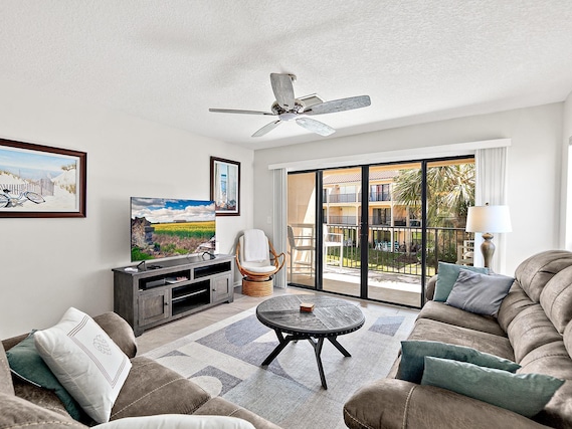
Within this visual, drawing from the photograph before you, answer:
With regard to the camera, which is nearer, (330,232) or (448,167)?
(448,167)

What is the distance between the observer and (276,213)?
5.23 meters

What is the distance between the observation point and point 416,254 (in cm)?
426

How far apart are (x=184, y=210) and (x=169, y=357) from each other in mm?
1815

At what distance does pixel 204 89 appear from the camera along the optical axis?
280cm

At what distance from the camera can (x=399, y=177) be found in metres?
4.30

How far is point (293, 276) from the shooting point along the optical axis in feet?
17.6

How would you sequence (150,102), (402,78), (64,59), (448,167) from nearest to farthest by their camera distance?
(64,59), (402,78), (150,102), (448,167)

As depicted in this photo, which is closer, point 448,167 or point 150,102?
point 150,102

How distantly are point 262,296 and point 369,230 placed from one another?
1923 mm

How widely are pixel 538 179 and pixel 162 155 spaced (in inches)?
175

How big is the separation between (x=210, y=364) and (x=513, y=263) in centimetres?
345

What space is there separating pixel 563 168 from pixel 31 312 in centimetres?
548

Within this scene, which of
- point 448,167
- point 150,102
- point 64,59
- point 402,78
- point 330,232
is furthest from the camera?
point 330,232

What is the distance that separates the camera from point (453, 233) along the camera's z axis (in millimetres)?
3967

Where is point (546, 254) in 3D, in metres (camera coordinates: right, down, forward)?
(2.01, 0.31, 2.40)

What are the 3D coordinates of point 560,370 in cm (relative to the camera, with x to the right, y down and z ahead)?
(117, 66, 132)

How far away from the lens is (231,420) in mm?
750

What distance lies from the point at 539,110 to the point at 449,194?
4.05 ft

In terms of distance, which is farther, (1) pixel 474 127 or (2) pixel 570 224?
(1) pixel 474 127

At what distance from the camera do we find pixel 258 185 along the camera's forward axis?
17.8 feet

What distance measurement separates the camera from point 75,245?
305 centimetres

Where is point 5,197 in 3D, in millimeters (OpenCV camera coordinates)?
(-2503, -152, 2519)
